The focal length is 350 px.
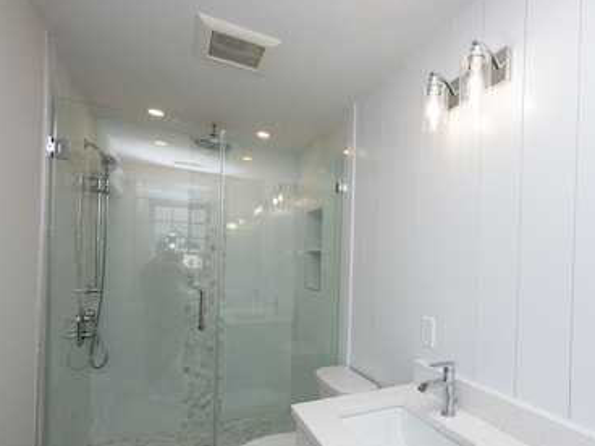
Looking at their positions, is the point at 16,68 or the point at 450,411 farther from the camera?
the point at 16,68

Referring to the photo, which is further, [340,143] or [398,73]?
[340,143]

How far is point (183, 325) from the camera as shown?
9.02 ft

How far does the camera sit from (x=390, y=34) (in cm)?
152

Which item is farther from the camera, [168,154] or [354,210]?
[168,154]

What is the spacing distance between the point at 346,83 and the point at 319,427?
1659 mm

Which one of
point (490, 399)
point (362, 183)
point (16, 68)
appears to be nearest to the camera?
point (490, 399)

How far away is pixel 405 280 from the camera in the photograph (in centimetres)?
151

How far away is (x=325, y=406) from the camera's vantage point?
3.75 feet

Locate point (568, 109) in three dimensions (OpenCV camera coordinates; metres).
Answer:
(0.72, -0.31, 0.83)

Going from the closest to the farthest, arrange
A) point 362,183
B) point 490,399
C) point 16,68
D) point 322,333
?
point 490,399, point 16,68, point 362,183, point 322,333

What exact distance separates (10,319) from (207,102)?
57.4 inches

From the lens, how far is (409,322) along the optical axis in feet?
4.76

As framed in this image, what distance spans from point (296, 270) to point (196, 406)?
1169 millimetres

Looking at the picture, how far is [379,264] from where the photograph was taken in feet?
5.82

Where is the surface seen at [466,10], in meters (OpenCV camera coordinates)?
(0.64, -0.78, 1.27)

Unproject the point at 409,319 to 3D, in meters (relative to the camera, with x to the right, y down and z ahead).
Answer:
(0.51, 0.43, 1.45)

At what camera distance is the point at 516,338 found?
0.89m

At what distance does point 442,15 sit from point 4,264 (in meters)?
1.81

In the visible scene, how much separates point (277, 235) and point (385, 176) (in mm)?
1258

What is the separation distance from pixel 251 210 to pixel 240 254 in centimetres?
33

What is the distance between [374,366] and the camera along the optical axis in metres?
1.77

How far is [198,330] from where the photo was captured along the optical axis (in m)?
2.65
